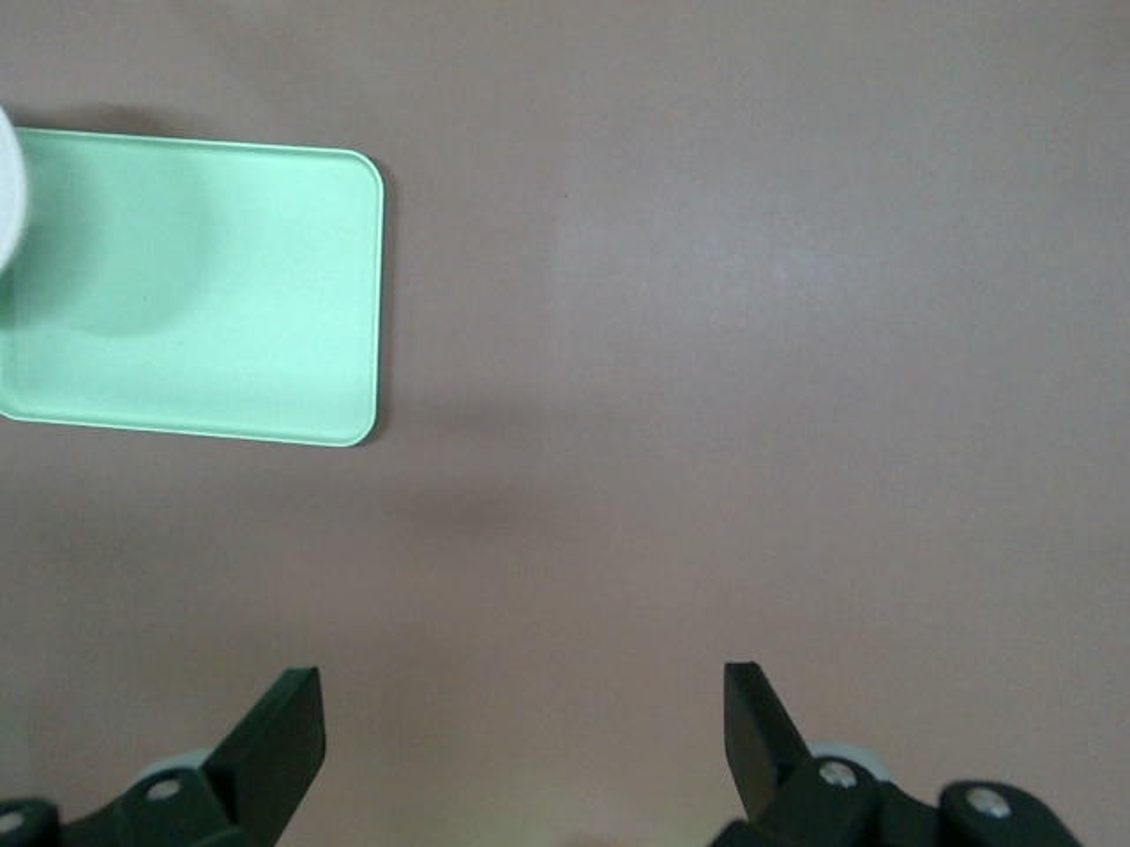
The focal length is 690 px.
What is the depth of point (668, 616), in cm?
66.1
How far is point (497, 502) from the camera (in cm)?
65.0
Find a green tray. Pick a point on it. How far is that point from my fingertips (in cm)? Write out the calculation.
Where the fingertips would meet: at (524, 674), depth ~ 16.4 cm
Green tray: at (189, 286), depth ~ 62.8 cm
Forward = object depth - fingertip depth = 62.8 - 16.4 = 46.4 cm
Right of the fingertips ~ -34.1 cm
Down from the fingertips ~ -18.9 cm
Straight-line distance = sqrt(forward**2 + right**2 + down**2) = sqrt(46.4**2 + (-34.1)**2 + (-18.9)**2) = 60.6 cm
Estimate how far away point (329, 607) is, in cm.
67.8
